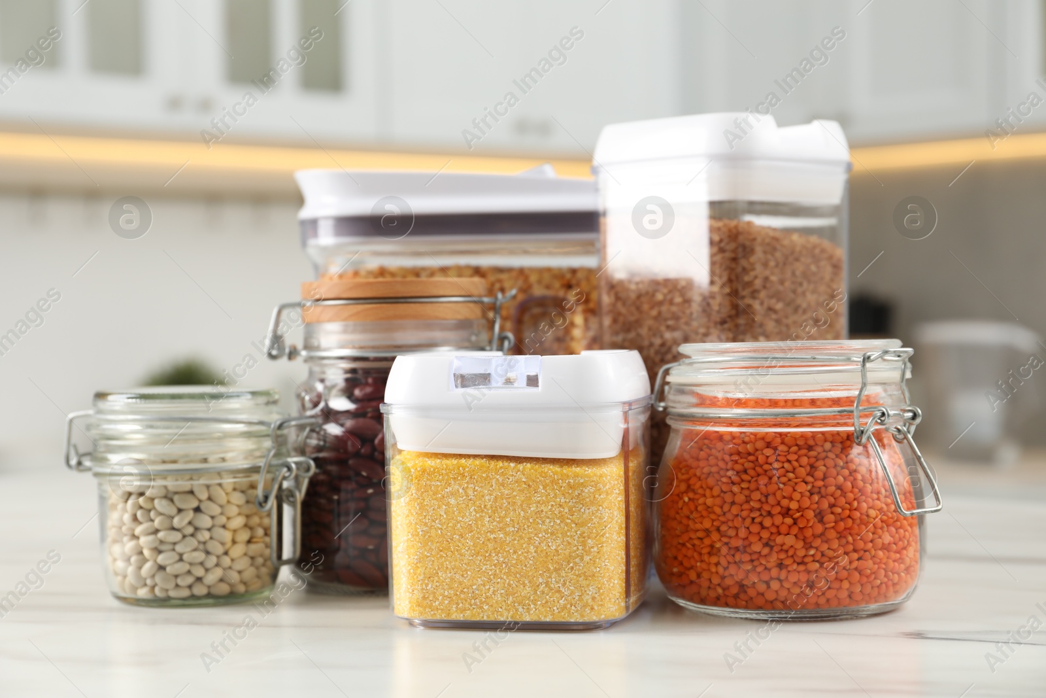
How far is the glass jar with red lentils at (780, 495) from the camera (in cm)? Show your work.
Edge pixels: (655, 497), (941, 497)
Actual size ≈ 11.1 cm
Size in the image = 941 - 655 = 286 px
Focal length ≈ 2910 px
Depth = focal length · actual size / size in the image = 2910 · 11.1 / 286 = 112.9 cm
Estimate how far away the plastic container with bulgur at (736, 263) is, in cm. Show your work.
Edge pixels: (650, 119), (652, 382)
Actual size ≈ 10.9 cm
Size in the image = √((652 - 650)² + (382 - 119)²) = 263 px
Depth = focal length · actual size / size in the image = 2910 · 10.9 / 263 = 120.6 cm
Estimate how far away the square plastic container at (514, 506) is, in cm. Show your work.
Edge pixels: (514, 356), (514, 627)
Actual size ≈ 10.5 cm
Size in the image = 627 - 356 = 271 px
Depth = focal length · actual size / size in the image = 2910 · 10.5 / 271 = 112.7 cm
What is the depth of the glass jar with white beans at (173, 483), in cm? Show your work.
Edge pixels: (65, 464), (313, 465)
Actual size ≈ 10.0 cm
Size in the image = √((313 - 65)² + (465 - 464)²) = 248 px
Depth = focal length · actual size / size in the image = 2910 · 10.0 / 248 = 117.3 cm
